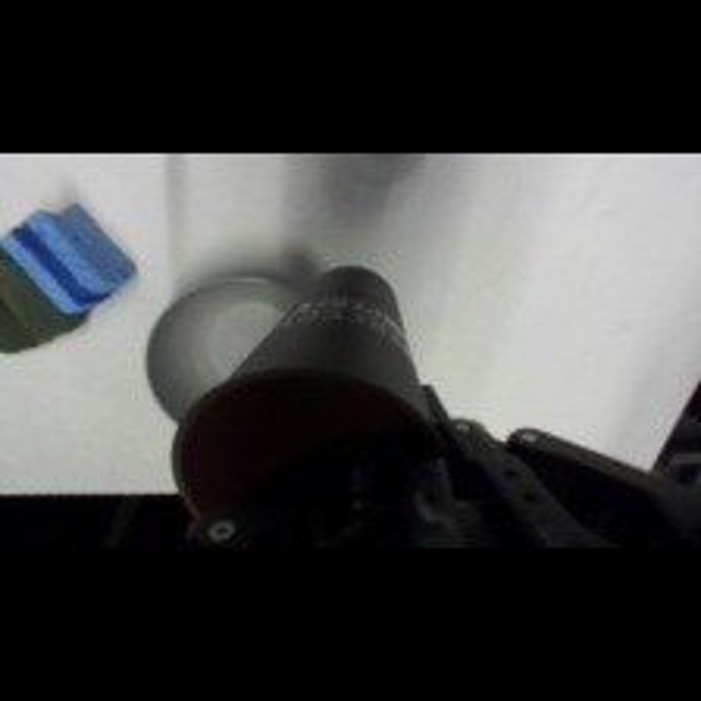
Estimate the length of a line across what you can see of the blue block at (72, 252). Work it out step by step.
True span ≈ 6.7 cm
Edges: (39, 283), (100, 228)
Apparent span = √((100 − 39)² + (283 − 228)²) = 82 px
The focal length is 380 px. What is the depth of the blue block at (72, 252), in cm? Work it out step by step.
Distance = focal length × true span / apparent span = 380 × 6.7 / 82 = 31.0 cm
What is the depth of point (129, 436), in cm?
42.7
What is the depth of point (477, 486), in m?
0.095
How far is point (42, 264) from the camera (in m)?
0.290
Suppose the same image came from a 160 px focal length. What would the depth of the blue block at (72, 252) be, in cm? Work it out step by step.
Distance = focal length × true span / apparent span = 160 × 6.7 / 82 = 13.1 cm
